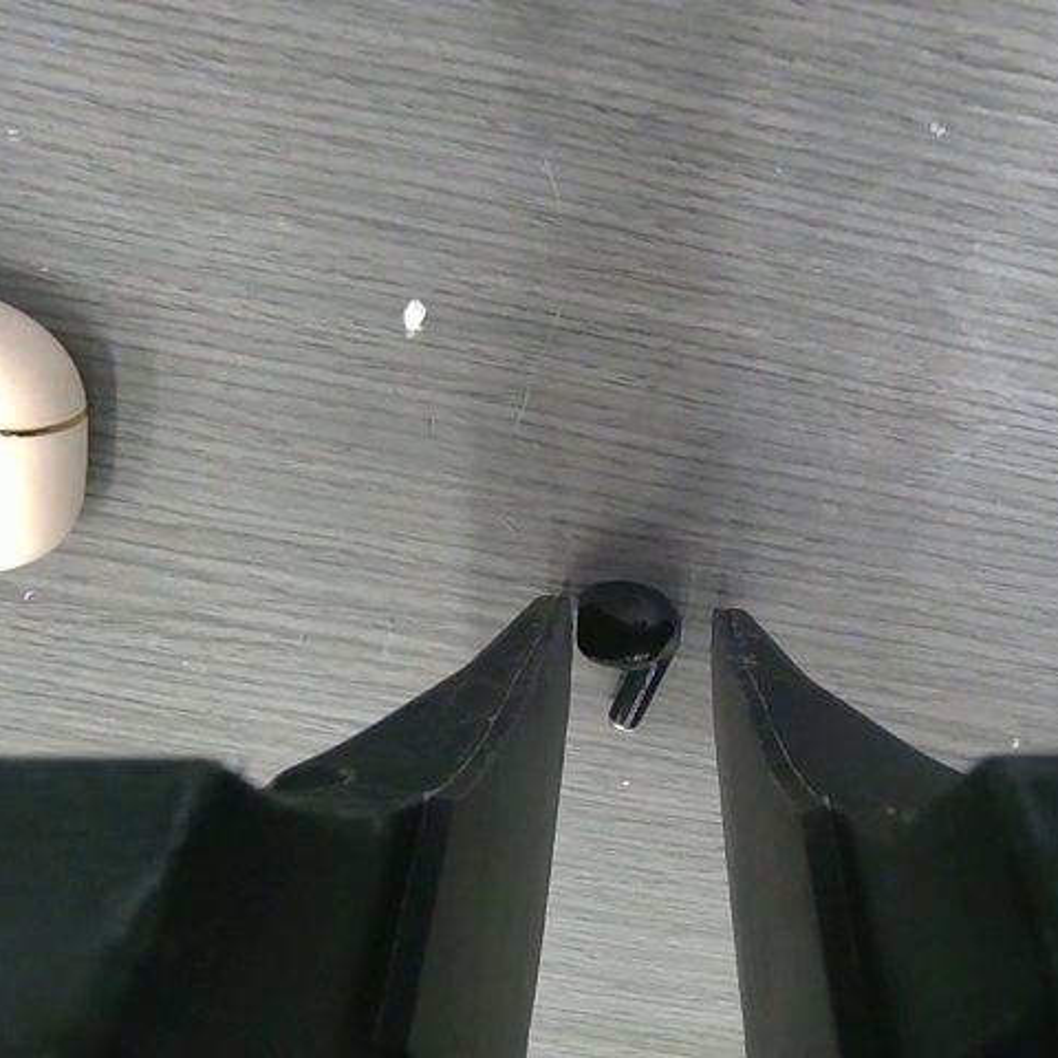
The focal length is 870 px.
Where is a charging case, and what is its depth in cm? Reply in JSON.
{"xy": [16, 402], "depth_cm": 12.2}
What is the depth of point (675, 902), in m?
0.184
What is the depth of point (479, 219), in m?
0.128
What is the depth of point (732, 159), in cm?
12.4
